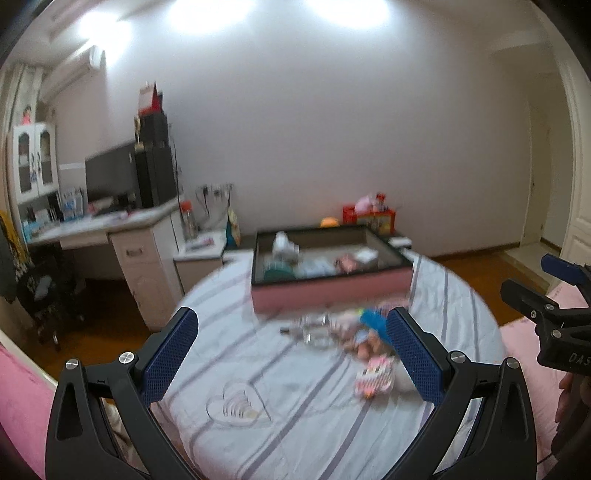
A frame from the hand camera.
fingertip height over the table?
The tips are 150 millimetres up.
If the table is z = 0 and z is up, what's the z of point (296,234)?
Its height is 35 millimetres.
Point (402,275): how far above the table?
Its height is 30 millimetres.
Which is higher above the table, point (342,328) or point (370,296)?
Point (342,328) is higher.
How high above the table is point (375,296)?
Its height is 0 millimetres.
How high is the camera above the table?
It's 233 millimetres up.
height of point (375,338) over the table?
Its height is 32 millimetres.
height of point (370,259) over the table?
It's 20 millimetres up.
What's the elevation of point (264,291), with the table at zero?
Its height is 34 millimetres.
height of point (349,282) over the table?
Its height is 33 millimetres.
